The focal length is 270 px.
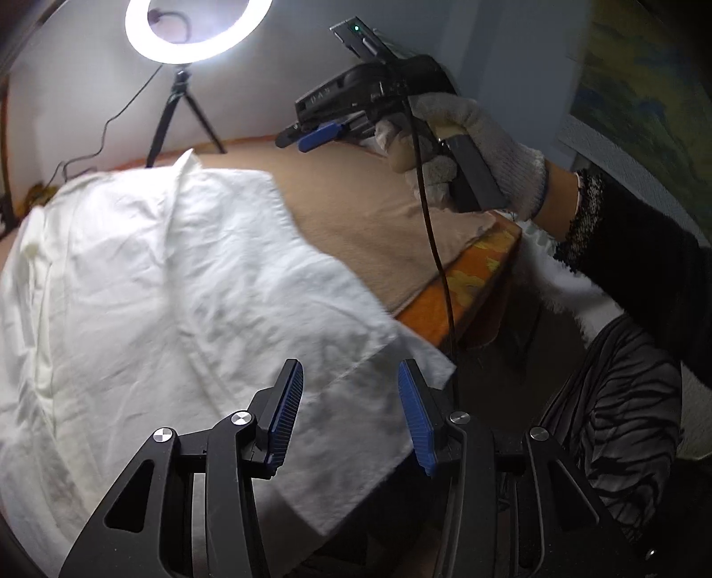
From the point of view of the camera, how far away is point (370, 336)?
16.7 cm

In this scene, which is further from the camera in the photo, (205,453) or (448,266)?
(448,266)

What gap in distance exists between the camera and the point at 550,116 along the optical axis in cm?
82.2

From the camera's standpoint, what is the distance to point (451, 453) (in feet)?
0.219

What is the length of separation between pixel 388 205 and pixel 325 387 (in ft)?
0.928

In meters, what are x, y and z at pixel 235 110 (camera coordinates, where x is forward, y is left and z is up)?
(0.492, 0.270, 0.426)

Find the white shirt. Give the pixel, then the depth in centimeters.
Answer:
[177, 284], 16.9 centimeters

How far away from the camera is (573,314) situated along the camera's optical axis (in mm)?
465

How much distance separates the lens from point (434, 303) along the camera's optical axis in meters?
0.227

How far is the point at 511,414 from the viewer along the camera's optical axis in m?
0.533

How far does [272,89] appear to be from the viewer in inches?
20.40

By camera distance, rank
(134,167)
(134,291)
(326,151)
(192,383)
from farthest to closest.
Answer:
(326,151) → (134,167) → (134,291) → (192,383)

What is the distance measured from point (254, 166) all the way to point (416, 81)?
0.323 metres

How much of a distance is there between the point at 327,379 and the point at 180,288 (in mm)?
121

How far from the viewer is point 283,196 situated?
1.028 ft

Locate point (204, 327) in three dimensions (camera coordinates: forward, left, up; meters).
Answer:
(0.151, 0.090, -0.019)

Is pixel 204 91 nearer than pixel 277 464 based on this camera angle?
No

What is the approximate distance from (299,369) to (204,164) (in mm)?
404
